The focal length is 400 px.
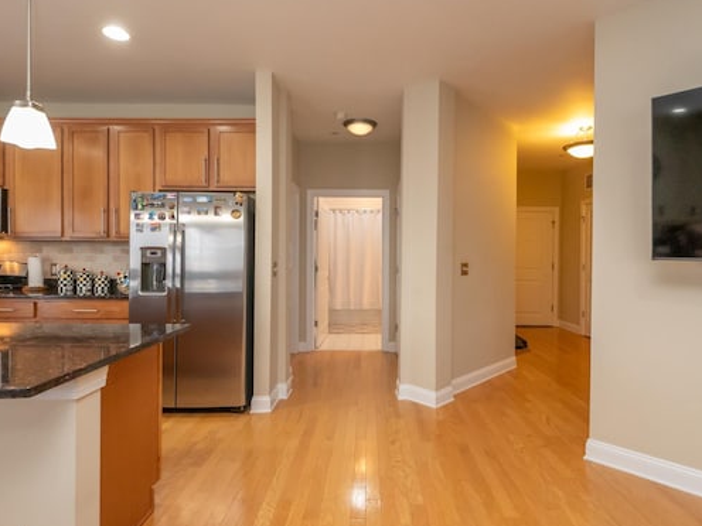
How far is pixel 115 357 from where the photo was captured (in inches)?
52.9

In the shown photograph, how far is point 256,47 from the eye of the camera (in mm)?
2866

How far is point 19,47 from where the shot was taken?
119 inches

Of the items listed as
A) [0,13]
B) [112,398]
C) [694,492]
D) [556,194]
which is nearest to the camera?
[112,398]

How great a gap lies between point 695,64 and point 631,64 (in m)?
0.31

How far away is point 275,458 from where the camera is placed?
2.45 m

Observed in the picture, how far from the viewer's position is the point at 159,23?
261cm

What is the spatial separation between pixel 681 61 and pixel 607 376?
1.79 metres

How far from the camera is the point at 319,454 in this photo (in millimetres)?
2477

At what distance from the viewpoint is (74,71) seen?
11.0 ft

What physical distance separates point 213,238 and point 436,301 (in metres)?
1.83

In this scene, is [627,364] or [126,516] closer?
[126,516]

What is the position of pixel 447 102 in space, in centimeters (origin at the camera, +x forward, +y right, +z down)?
(332, 82, -135)

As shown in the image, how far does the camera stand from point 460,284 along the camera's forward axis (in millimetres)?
3623

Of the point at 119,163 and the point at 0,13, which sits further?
the point at 119,163

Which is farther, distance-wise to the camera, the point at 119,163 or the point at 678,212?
the point at 119,163

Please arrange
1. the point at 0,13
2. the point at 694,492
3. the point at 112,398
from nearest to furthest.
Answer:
1. the point at 112,398
2. the point at 694,492
3. the point at 0,13

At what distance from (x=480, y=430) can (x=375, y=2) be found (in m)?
2.82

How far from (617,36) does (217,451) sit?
3476 millimetres

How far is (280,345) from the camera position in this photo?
3.47 m

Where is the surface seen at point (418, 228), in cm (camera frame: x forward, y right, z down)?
(337, 58, -29)

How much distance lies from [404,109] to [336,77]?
0.63m

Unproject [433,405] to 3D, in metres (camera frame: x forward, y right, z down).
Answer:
(3.22, 0.68, 1.15)
